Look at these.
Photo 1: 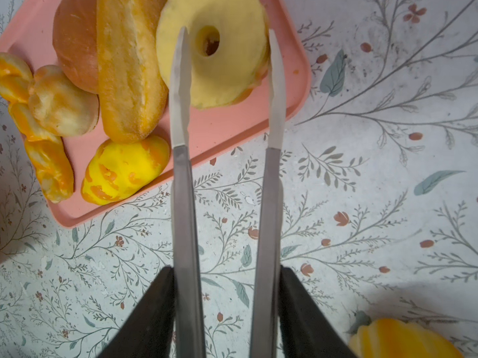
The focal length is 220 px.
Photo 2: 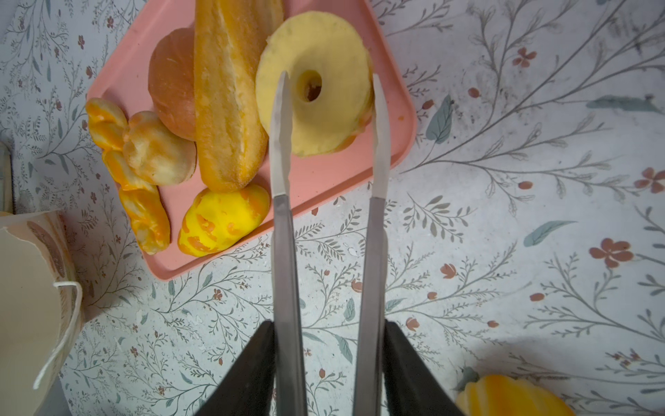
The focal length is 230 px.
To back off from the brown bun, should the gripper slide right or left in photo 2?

right

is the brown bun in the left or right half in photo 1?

left

